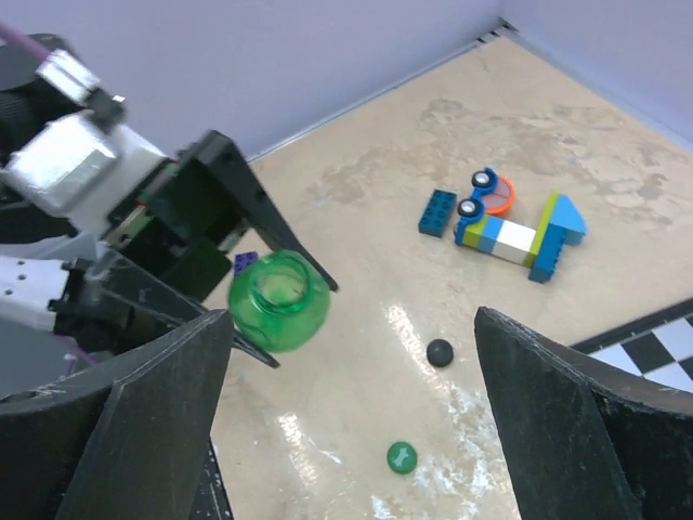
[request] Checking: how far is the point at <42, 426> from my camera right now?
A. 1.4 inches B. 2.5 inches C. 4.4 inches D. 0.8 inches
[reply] B
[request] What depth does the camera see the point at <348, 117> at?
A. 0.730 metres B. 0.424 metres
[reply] A
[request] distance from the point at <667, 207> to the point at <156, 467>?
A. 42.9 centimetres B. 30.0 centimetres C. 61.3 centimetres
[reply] C
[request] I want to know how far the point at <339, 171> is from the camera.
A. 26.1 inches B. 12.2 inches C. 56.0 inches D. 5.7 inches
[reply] A
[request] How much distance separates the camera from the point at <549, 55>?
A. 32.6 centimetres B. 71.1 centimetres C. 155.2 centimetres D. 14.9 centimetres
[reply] B
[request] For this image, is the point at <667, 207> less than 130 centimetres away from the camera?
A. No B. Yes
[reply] B
